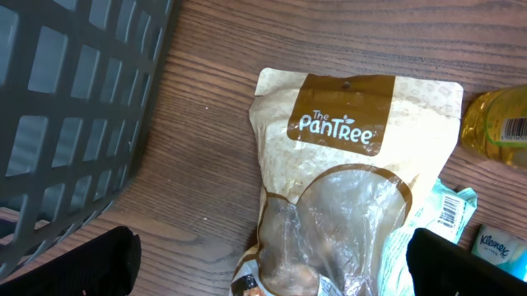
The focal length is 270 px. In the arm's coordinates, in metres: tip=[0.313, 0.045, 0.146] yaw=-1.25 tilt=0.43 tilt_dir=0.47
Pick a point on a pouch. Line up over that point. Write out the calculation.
Pouch: pixel (353, 164)
Where the gripper would land: (273, 188)
Error right in the picture ≈ 0.059 m
Error up in the picture ≈ 0.019 m
Picture right, in the arm's axes = (cos(yaw), sin(yaw)) = (cos(-1.25), sin(-1.25)) = (0.315, -0.949)
Picture up, in the arm's axes = (-sin(yaw), cos(yaw)) = (0.949, 0.315)
Move = error right × picture right + error up × picture up = 0.059 × (0.315, -0.949) + 0.019 × (0.949, 0.315) = (0.037, -0.050) m
New position = tip + move = (0.313, 0.045) + (0.037, -0.050) = (0.350, -0.005) m
Distance to move = √(0.037² + (-0.050)²) = 0.062 m
Lined up before the move (within 0.02 m)? 0.062 ≥ 0.02, so no
